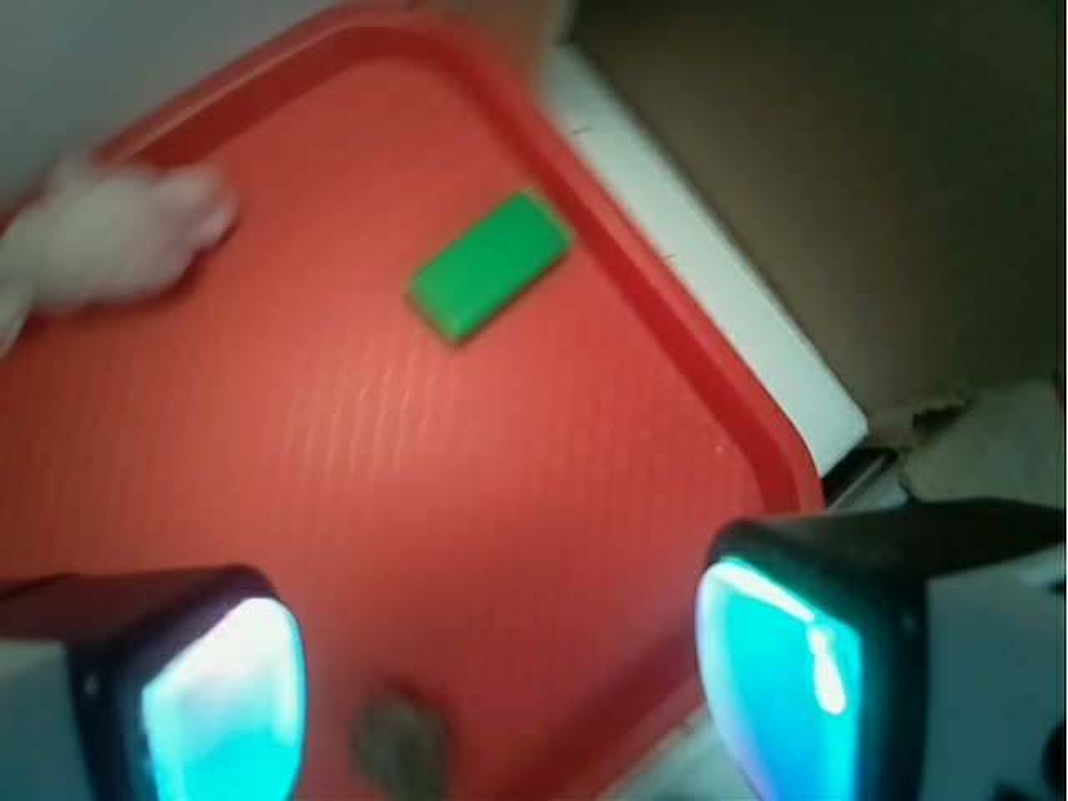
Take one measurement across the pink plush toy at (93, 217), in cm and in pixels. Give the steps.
Physical size ≈ 5.3 cm
Opposite edges: (70, 158), (127, 301)
Apparent size = √((127 − 70)² + (301 − 158)²) = 154 px
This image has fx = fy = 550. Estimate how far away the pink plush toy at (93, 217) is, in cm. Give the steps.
Distance from the camera = focal length × physical size ÷ apparent size = 550 × 5.3 ÷ 154 = 18.9 cm
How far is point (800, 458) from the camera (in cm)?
21.4
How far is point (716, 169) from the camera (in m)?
0.224
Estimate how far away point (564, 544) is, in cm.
21.2
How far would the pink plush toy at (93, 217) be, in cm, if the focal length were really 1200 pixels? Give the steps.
Distance from the camera = focal length × physical size ÷ apparent size = 1200 × 5.3 ÷ 154 = 41.3 cm
